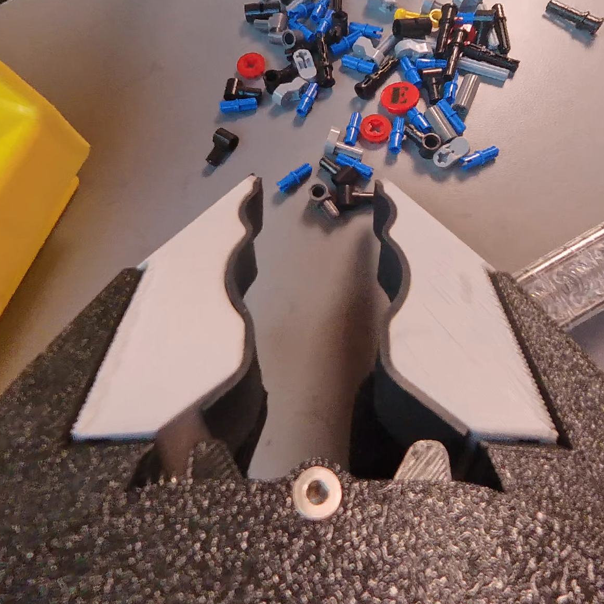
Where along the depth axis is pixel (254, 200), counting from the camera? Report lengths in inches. 4.7 inches
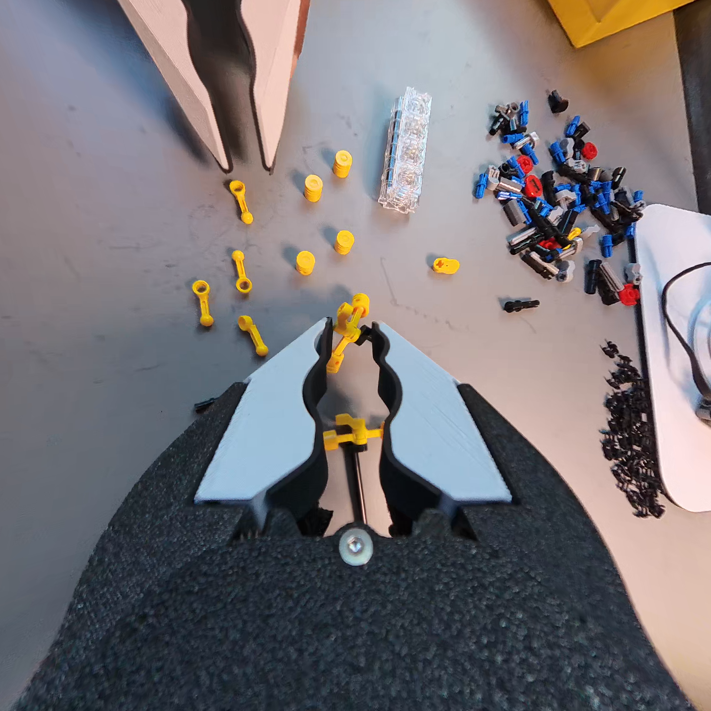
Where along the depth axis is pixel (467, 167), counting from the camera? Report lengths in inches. 7.9 inches
